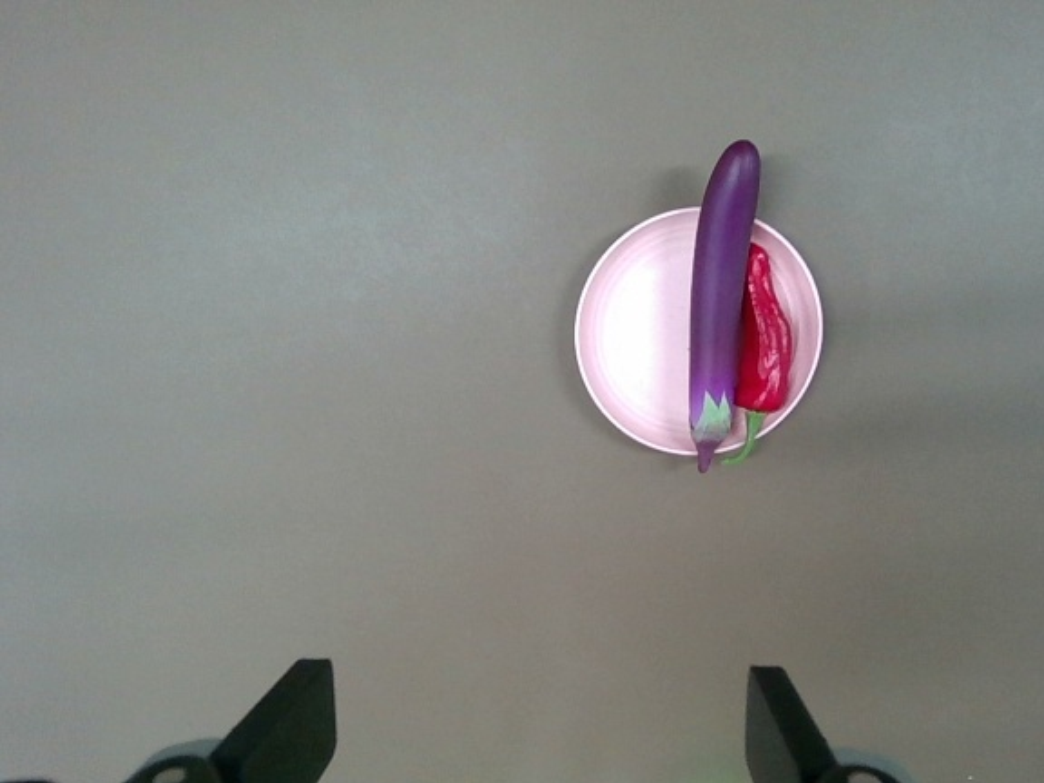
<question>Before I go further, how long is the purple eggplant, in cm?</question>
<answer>25.1</answer>
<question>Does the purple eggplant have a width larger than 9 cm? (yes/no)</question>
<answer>no</answer>
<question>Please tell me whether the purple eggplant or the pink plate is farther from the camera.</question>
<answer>pink plate</answer>
